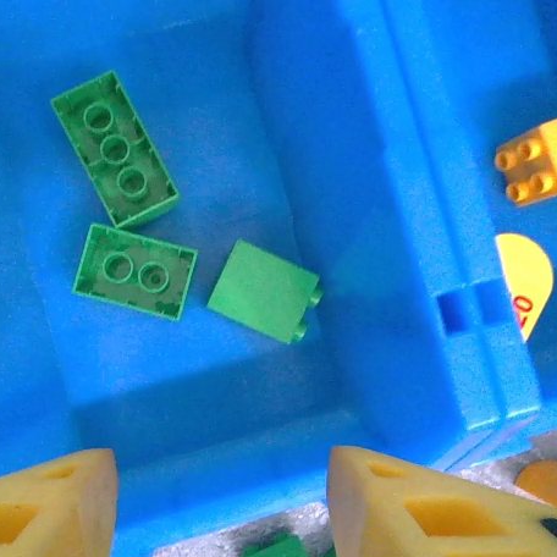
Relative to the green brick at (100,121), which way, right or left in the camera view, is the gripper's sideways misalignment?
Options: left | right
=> right
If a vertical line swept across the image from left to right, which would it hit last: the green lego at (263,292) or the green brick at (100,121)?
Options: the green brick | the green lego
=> the green lego
